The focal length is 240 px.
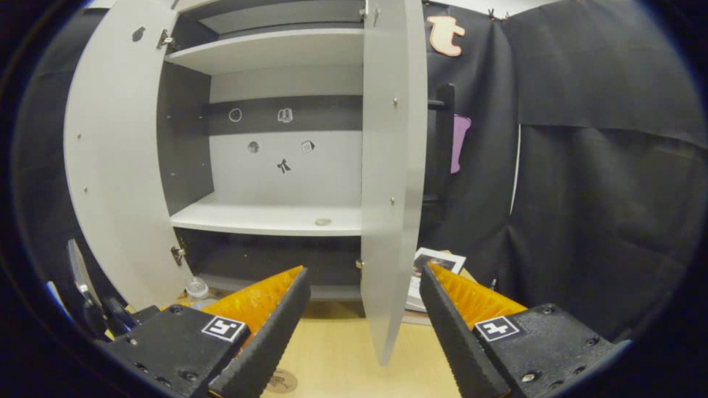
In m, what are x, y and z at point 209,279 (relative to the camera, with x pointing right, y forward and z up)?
(-0.397, 0.522, -0.261)

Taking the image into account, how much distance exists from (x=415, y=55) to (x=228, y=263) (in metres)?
0.710

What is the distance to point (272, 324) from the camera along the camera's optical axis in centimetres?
8.6

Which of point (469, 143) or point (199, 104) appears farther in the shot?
point (469, 143)

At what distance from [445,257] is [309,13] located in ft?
3.050

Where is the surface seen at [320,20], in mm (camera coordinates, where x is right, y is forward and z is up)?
(-105, 479, 576)

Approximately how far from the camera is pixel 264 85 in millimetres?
551

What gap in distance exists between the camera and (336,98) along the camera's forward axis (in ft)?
1.890

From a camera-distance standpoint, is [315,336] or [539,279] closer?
[315,336]

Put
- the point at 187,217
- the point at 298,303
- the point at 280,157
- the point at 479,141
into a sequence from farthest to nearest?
the point at 479,141 → the point at 280,157 → the point at 187,217 → the point at 298,303

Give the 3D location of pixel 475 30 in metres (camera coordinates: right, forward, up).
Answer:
(0.578, 0.709, 0.892)

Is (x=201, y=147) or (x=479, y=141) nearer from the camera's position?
(x=201, y=147)

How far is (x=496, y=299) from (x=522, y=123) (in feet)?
3.535

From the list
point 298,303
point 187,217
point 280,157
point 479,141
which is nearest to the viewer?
point 298,303

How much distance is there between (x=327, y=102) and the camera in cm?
58.0

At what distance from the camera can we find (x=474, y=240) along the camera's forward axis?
1.052m

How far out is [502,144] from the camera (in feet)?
2.893

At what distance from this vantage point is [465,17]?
688 mm

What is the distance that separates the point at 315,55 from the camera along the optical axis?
0.434 m

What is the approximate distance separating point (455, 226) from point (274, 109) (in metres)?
0.944

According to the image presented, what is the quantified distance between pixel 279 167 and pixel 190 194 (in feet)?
0.912

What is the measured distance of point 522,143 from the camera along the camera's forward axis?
2.708 ft

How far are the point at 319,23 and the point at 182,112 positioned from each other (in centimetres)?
47.9
